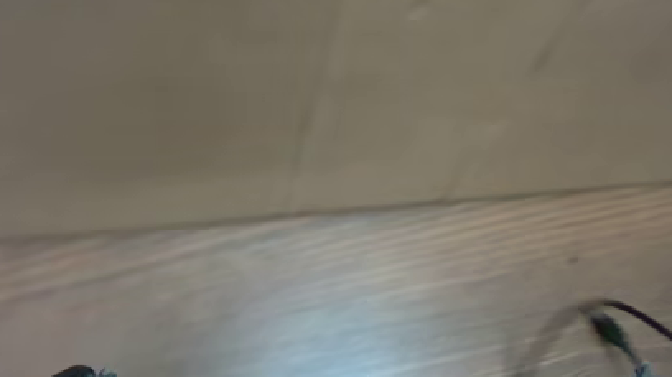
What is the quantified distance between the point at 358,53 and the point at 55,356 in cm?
29.5

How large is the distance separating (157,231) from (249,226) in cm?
7.2

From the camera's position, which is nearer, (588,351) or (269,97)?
(269,97)

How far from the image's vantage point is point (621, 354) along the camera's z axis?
447mm

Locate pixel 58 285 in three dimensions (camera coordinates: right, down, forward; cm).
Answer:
(-20.4, 7.2, 40.4)

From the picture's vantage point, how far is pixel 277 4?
263mm

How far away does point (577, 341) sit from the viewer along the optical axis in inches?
17.59

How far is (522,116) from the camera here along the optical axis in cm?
38.8

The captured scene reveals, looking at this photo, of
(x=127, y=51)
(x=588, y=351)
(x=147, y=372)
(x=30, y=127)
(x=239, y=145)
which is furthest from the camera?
(x=588, y=351)

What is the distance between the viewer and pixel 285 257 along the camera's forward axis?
442mm

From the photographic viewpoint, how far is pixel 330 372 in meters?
0.40

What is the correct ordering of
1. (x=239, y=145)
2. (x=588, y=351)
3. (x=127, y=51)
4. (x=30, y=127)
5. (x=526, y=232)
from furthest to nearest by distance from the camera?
(x=526, y=232), (x=588, y=351), (x=239, y=145), (x=30, y=127), (x=127, y=51)

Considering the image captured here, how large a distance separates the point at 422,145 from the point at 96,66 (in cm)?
22.2

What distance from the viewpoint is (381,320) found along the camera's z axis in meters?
0.43

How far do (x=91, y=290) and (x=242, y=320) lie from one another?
11.4 cm

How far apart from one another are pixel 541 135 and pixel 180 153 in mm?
270

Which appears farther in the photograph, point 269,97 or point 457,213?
point 457,213

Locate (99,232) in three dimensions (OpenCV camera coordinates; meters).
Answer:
(-0.184, 0.035, 0.427)

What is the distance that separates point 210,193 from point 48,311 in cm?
14.3

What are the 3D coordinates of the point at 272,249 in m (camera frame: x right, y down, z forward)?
(-0.052, 0.051, 0.444)

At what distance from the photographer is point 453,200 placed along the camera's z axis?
49.2 centimetres

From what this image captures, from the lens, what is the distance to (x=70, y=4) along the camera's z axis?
0.24m

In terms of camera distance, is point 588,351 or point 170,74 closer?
point 170,74
